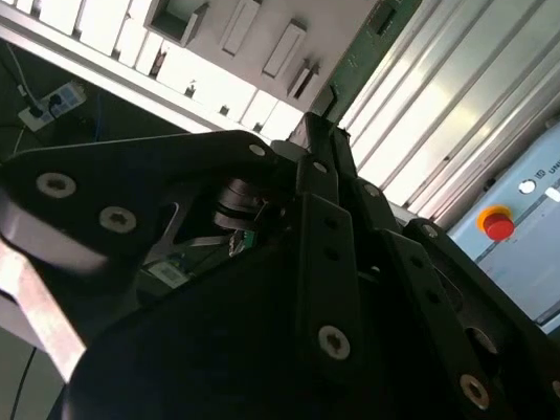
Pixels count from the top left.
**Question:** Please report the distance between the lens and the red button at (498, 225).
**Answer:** 43.1 cm

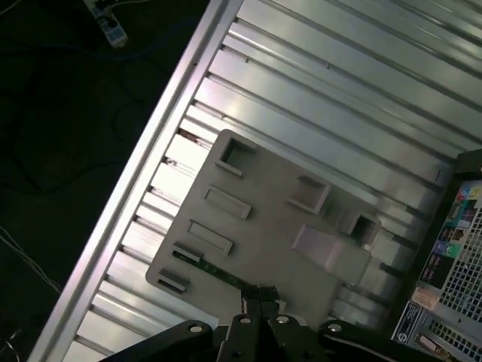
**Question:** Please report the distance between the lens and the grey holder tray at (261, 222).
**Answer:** 35.9 cm

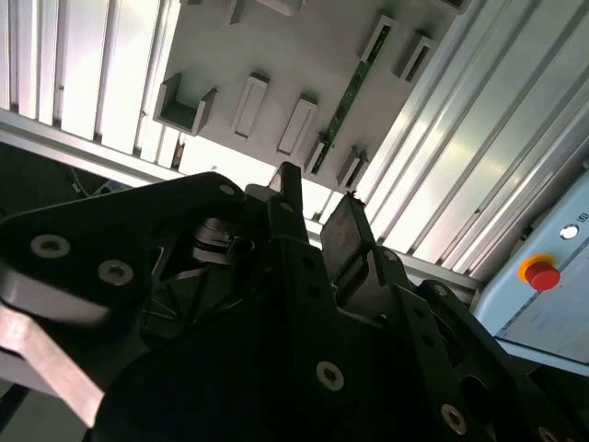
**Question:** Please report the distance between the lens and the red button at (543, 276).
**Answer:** 36.2 cm

